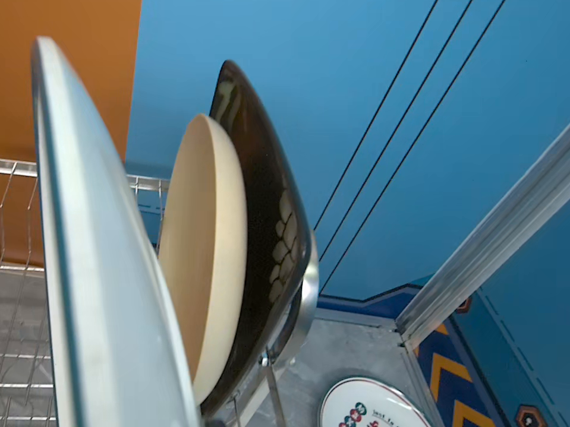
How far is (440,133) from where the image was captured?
0.619 metres

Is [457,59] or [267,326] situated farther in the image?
[457,59]

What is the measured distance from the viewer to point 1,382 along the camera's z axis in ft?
1.568

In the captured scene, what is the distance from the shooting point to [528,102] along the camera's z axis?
61.1cm

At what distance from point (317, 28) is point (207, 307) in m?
0.387

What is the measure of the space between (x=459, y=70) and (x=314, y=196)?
9.21 inches

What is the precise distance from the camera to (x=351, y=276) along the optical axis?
79.2 centimetres

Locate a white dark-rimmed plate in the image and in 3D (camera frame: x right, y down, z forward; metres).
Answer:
(113,301), at (-0.030, 0.015, 0.065)

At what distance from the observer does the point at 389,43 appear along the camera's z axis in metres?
0.522

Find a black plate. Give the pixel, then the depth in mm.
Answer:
(273, 239), 221 mm

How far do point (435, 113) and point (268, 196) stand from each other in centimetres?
43.2

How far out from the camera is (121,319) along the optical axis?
6.5 cm

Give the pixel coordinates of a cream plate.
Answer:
[205, 250]

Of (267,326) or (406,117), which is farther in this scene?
(406,117)

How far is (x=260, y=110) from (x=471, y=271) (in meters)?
0.627

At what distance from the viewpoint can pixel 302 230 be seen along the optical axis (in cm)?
19.1

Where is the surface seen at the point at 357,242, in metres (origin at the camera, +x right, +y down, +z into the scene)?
(0.113, 0.047, 0.735)

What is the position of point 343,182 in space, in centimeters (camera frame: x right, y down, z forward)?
(8.0, -4.3, 64.5)

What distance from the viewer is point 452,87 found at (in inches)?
22.71

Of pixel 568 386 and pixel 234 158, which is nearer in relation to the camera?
pixel 234 158
